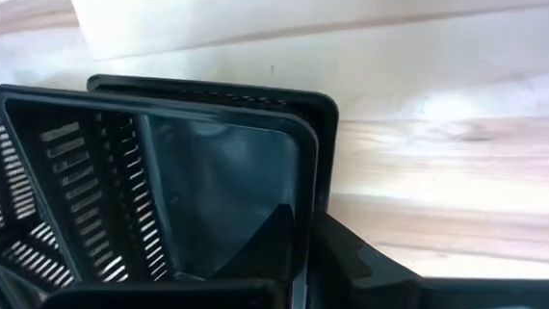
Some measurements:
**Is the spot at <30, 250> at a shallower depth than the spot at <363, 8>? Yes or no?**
No.

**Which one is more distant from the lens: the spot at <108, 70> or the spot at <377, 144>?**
spot at <108, 70>

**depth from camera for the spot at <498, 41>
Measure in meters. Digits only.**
0.130

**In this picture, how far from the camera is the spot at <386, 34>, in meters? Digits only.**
0.142

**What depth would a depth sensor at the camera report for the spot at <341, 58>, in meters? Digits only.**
0.152

